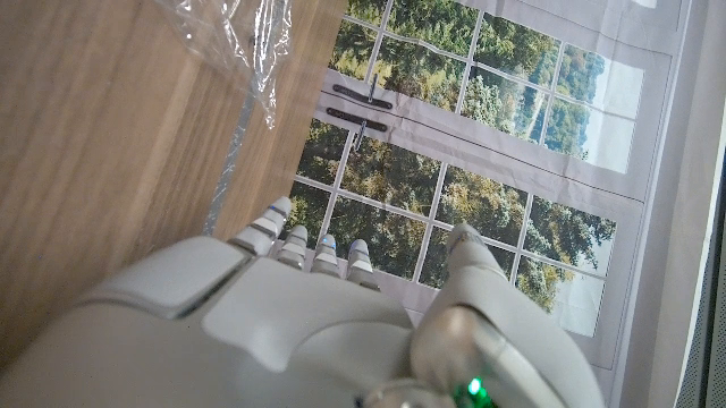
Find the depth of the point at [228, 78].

about 0.185 m

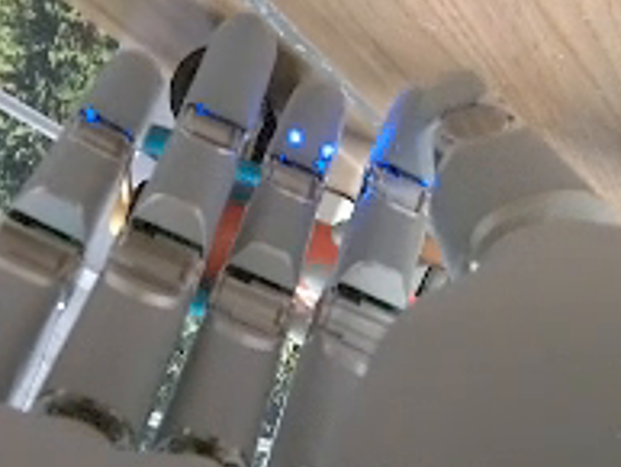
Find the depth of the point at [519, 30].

about 0.261 m

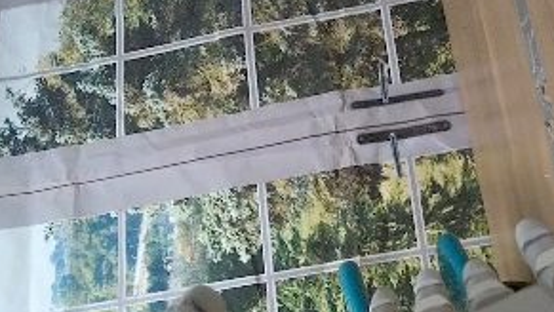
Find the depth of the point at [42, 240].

about 0.648 m

